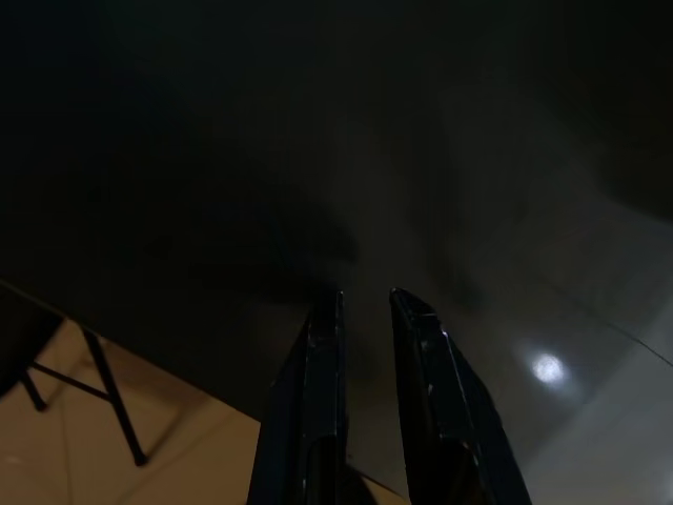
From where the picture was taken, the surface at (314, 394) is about 2.8 in away.
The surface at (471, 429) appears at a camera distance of 2.6 in.
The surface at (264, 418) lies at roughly 2.8 in from the camera.
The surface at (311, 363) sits 3.0 in from the camera.
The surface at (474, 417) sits 2.8 in from the camera.
